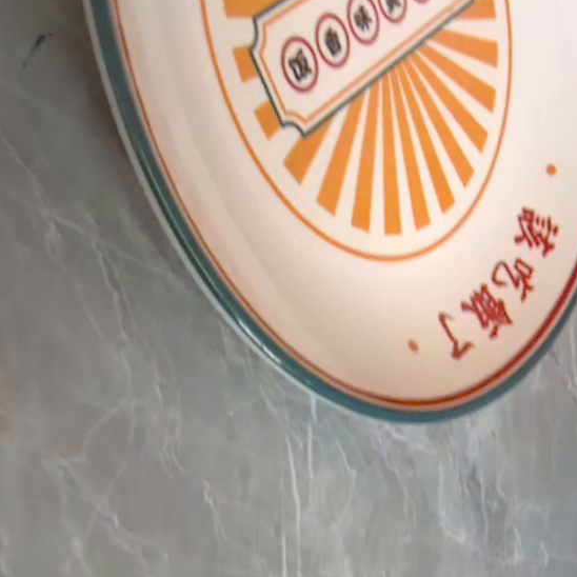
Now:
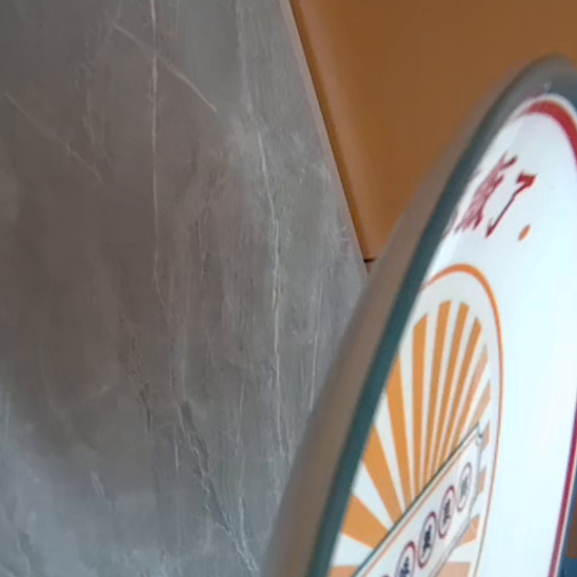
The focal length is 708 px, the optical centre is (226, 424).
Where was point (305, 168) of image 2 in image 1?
out of view
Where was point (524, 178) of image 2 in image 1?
out of view
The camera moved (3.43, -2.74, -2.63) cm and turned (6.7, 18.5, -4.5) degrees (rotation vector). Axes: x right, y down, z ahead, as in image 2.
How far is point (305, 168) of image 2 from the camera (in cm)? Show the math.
Match in image 1: out of view, so can't triangulate
Estimated depth ≈ 37.5 cm
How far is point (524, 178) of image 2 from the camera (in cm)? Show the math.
Match in image 1: out of view, so can't triangulate
Estimated depth ≈ 13.7 cm
